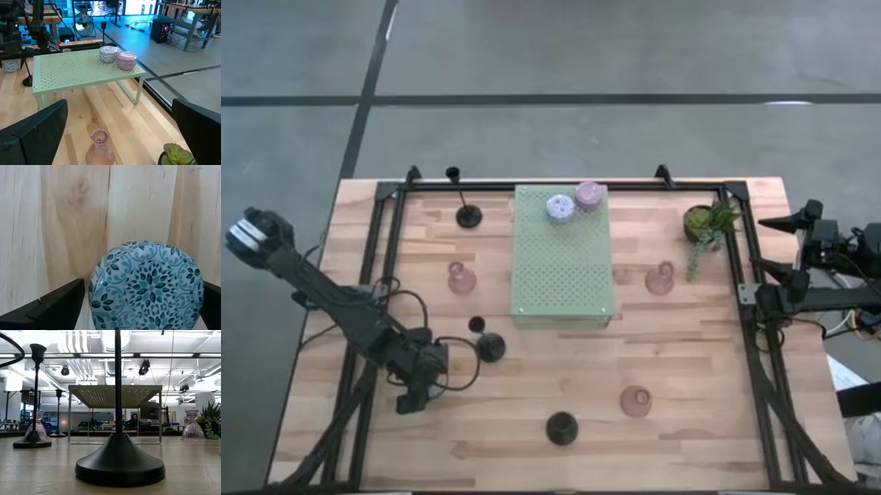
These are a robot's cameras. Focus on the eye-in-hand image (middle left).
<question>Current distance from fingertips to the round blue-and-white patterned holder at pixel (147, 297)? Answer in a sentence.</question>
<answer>It measures 2.9 centimetres.</answer>
